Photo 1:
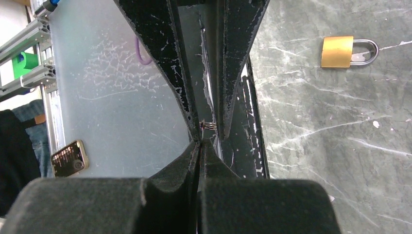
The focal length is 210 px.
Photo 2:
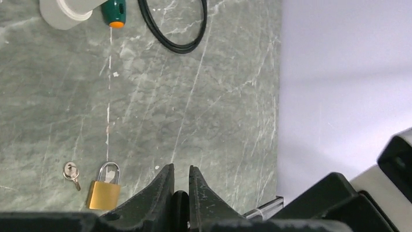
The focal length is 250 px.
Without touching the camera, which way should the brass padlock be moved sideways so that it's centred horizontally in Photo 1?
Left
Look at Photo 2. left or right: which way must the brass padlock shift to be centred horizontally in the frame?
Right
